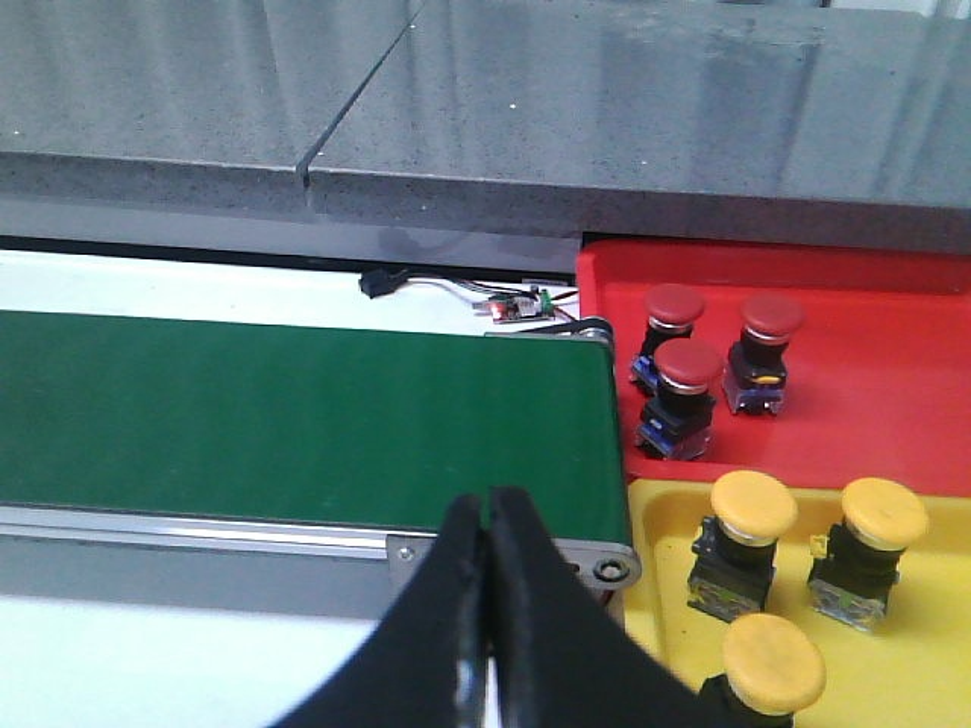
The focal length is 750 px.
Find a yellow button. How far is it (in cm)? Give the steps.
Pixel: (774, 666)
Opposite edges: (738, 697), (802, 632)
Size in the image = √((802 - 738)² + (697 - 632)²) = 91 px
Real size ≈ 3.6 cm
Depth = focal length × real size / size in the image = 750 × 3.6 / 91 = 29.7 cm
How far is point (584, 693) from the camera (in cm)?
6.4
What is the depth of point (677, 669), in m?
0.36
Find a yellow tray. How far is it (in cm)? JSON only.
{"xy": [905, 674], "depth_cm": 35.5}
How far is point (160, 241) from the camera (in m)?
0.65
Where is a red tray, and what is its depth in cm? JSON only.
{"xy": [877, 393], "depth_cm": 50.7}
